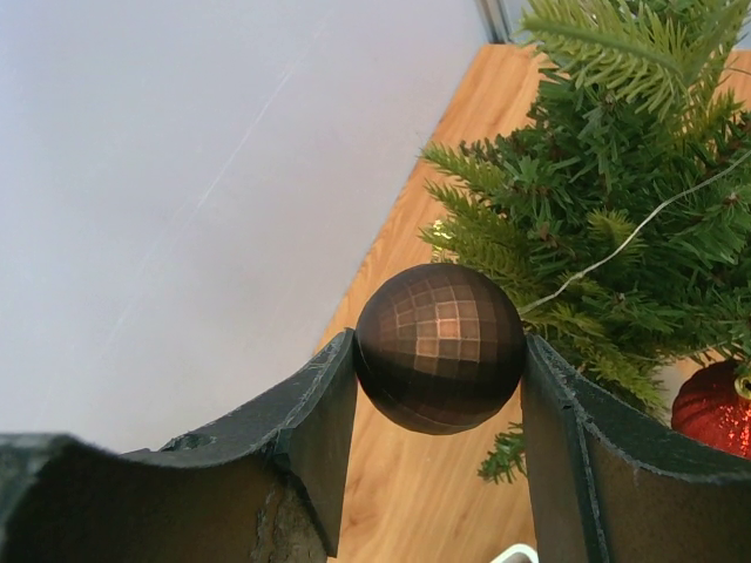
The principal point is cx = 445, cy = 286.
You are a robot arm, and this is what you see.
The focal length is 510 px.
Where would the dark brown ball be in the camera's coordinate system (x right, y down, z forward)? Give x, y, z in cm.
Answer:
[-0.1, 1.3, 12.5]
